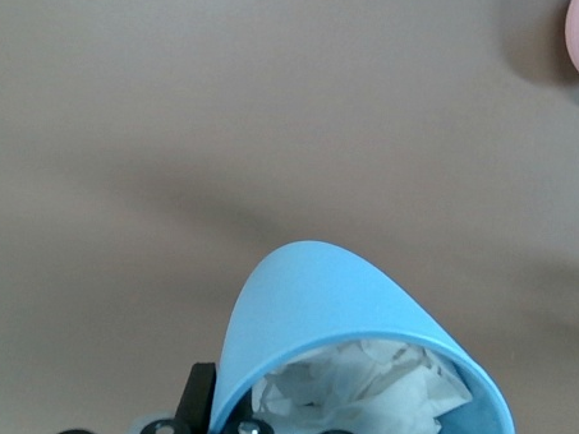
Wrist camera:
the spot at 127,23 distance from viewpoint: 38.5 cm
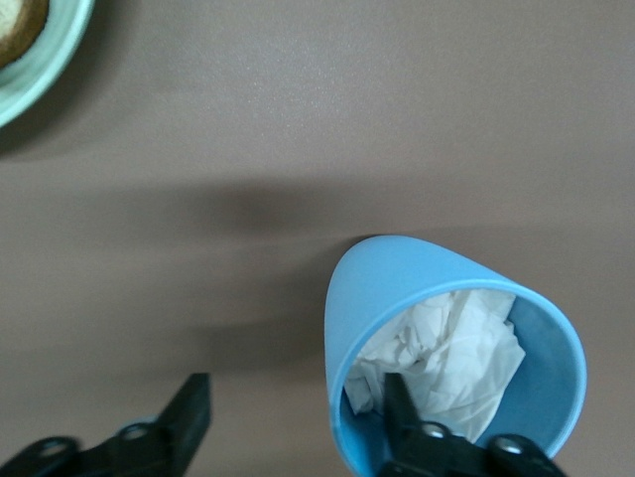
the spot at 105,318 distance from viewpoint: 20.3 cm
